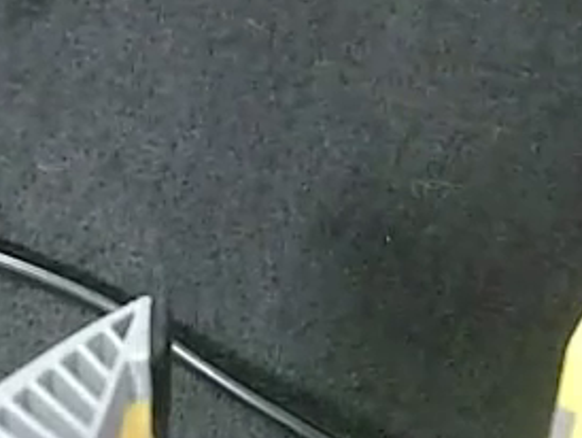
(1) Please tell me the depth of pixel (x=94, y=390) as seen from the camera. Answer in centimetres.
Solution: 11.4 cm
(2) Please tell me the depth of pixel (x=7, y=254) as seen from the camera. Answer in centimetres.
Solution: 17.7 cm
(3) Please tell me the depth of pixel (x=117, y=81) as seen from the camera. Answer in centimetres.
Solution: 17.6 cm
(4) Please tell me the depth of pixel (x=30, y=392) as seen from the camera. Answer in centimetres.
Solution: 10.8 cm
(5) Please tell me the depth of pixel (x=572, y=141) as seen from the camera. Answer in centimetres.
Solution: 18.3 cm
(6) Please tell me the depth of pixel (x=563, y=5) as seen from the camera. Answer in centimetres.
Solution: 18.1 cm
